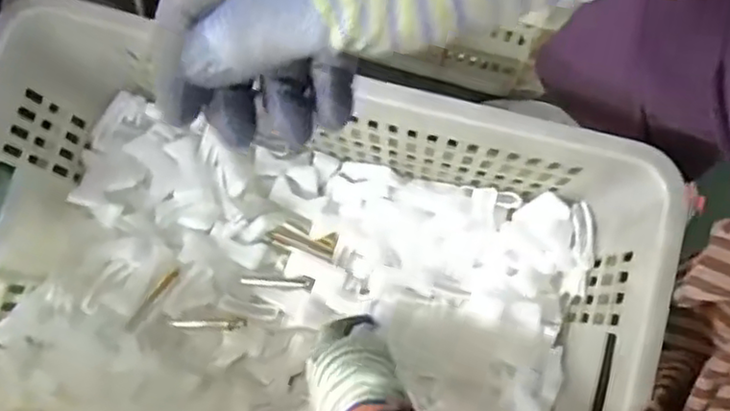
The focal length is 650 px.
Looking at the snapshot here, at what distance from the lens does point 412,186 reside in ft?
2.15

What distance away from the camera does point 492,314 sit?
0.62 m

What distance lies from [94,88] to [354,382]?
367mm

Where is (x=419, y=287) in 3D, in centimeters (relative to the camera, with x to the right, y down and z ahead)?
(5.3, 8.1, 64.1)

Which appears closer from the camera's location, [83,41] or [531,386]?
[83,41]

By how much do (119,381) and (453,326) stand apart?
12.71 inches

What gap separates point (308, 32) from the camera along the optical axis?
20.6cm

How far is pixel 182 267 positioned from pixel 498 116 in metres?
0.34

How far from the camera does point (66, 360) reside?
613mm

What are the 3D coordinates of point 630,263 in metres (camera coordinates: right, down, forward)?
(0.199, 0.044, 0.489)

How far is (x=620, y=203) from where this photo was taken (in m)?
0.52

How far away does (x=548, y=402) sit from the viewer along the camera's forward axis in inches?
22.58

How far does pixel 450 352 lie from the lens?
0.61 meters

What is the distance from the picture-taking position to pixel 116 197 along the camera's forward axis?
633mm

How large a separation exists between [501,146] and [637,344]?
0.17 meters

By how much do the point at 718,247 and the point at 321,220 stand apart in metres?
0.37

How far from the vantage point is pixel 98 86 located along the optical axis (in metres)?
0.61

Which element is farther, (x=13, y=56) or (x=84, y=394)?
(x=84, y=394)

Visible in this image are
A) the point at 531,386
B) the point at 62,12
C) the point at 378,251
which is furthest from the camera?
the point at 378,251

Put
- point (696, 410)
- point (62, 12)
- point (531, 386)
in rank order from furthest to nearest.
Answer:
point (531, 386), point (62, 12), point (696, 410)

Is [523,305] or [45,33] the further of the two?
[523,305]

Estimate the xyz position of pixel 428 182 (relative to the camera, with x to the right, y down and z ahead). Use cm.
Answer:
(6.4, -2.3, 65.0)

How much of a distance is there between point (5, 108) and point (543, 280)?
0.48 metres
